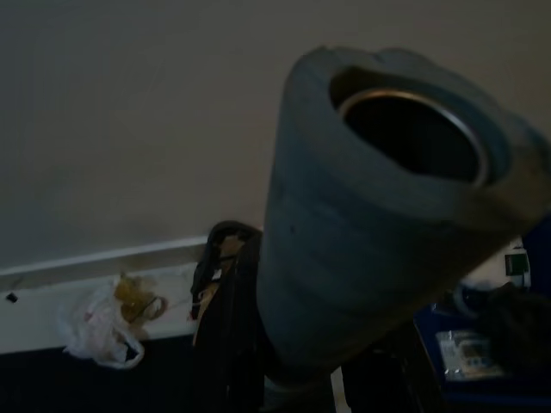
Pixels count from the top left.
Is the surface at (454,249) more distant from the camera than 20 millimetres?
yes
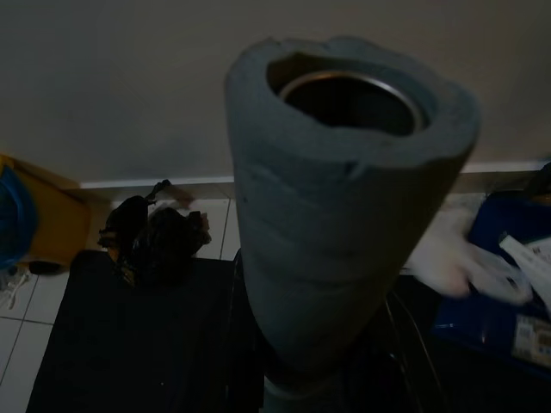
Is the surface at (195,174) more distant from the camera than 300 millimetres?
yes
